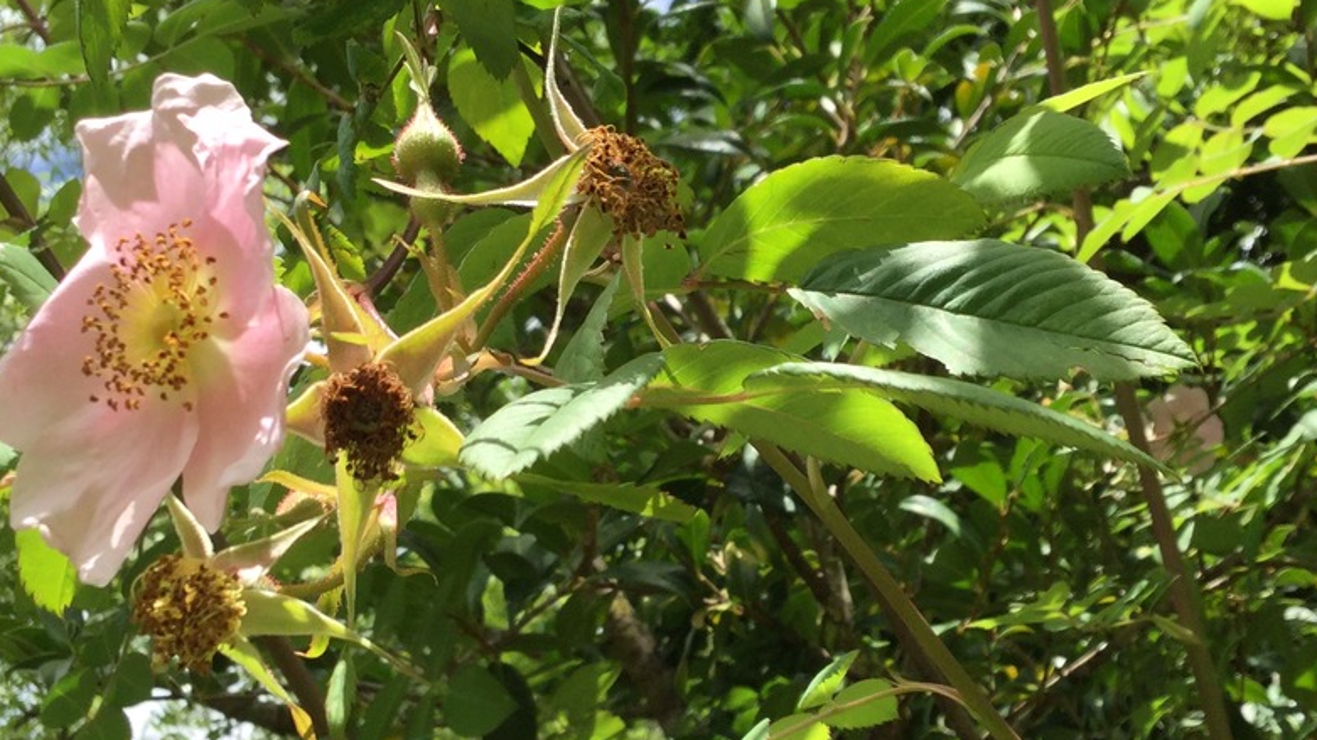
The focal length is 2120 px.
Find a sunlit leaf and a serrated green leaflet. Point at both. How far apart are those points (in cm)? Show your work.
Sunlit leaf: at (994, 311), depth ≈ 25.5 cm
Serrated green leaflet: at (960, 403), depth ≈ 24.0 cm
Offset in the image plane ≈ 1.3 cm
Depth offset = 25.5 - 24.0 = 1.5 cm
Straight-line distance = sqrt(offset in the image plane^2 + depth offset^2) = sqrt(1.3^2 + 1.5^2) = 2.0 cm
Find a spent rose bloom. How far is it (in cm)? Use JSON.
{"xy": [150, 332], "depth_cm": 28.8}
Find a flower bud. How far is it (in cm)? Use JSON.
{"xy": [427, 162], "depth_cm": 28.4}
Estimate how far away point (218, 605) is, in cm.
28.1
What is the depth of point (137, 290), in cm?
28.7
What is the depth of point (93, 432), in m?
0.285
